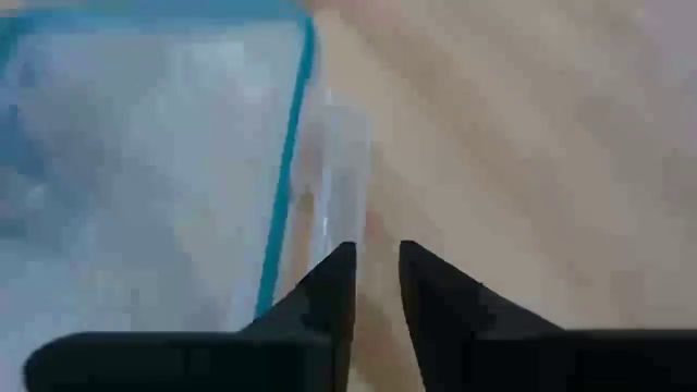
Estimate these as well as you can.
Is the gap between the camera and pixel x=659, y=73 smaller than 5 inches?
No
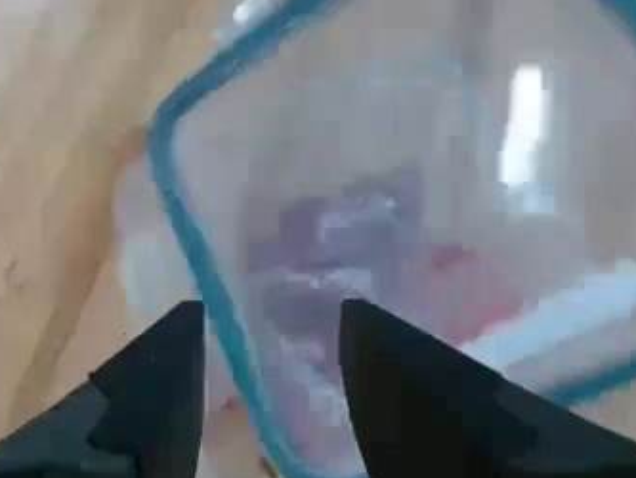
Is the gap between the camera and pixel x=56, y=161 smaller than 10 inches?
No
